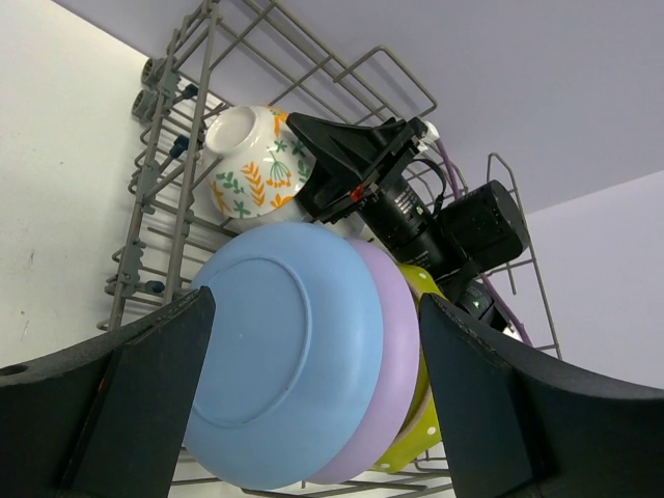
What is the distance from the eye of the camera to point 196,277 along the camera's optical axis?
332 millimetres

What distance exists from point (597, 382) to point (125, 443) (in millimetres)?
96

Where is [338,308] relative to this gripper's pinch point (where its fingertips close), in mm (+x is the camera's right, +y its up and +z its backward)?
(11, -18, -105)

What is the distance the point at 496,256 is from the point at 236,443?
25.9 cm

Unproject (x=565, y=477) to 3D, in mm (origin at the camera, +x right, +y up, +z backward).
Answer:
(36, -34, -61)

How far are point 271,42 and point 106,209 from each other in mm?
252

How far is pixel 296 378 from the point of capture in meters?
0.245

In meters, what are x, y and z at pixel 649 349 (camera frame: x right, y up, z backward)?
(0.560, -0.171, -0.703)

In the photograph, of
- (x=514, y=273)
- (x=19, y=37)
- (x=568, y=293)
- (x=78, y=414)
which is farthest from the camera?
(x=514, y=273)

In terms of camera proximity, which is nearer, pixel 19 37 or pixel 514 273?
pixel 19 37

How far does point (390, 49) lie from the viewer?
463 mm

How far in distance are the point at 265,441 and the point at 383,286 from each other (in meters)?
0.123

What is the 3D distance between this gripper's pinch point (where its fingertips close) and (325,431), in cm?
12.4

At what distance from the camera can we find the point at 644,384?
696 millimetres

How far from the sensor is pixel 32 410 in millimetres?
62

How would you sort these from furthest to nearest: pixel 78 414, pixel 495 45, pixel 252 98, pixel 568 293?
pixel 568 293 → pixel 252 98 → pixel 495 45 → pixel 78 414

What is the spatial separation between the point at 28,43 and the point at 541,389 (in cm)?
47.2

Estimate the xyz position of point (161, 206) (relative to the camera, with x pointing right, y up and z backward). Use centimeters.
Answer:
(-15.1, 4.0, -36.1)

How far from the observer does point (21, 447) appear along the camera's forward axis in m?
0.061

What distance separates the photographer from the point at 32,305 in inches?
12.19

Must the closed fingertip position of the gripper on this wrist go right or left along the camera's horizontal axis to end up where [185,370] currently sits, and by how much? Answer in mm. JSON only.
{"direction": "left", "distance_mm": 38}

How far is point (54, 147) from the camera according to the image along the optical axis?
13.87 inches

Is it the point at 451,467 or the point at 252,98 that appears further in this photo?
the point at 252,98

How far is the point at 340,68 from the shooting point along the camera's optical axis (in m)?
0.484

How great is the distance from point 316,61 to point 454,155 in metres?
0.298

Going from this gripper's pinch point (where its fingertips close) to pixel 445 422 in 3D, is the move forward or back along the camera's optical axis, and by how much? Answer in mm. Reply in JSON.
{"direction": "back", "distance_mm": 33}
